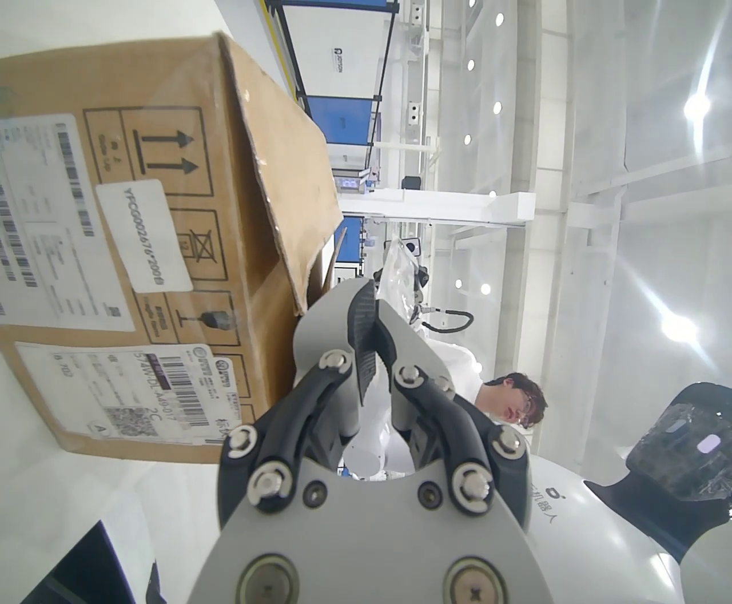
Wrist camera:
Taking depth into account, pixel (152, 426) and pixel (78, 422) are 2.0 inches apart.
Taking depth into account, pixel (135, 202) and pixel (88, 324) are 3.0 inches apart.
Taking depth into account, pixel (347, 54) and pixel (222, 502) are 148.6 inches apart.
